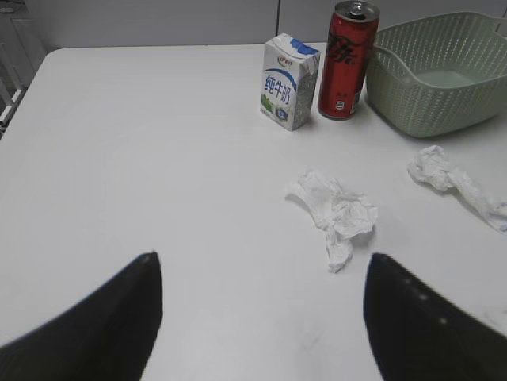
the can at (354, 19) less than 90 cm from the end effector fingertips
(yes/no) Yes.
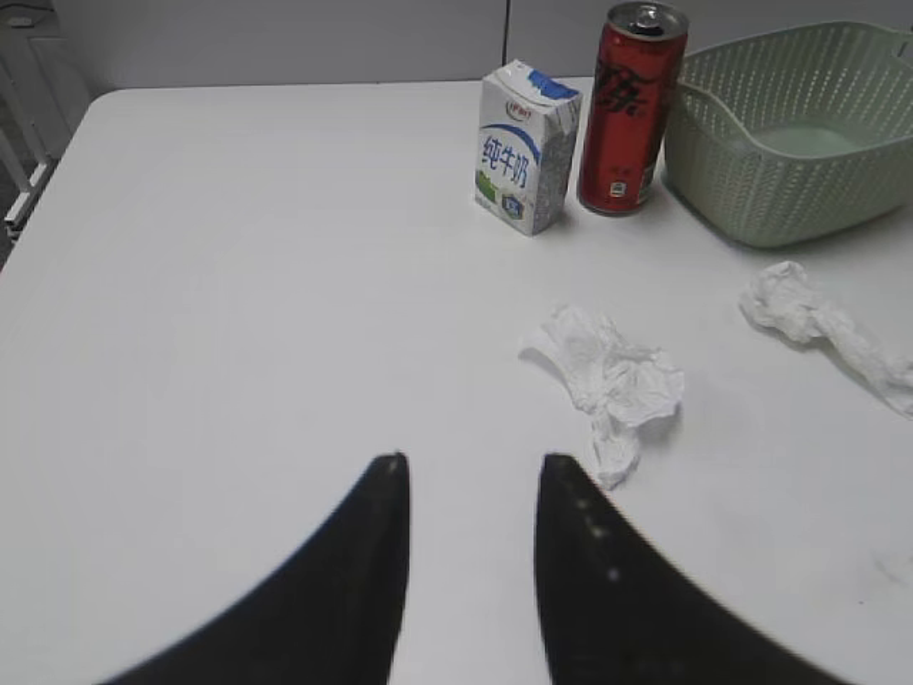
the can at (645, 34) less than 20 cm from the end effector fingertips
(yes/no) No.
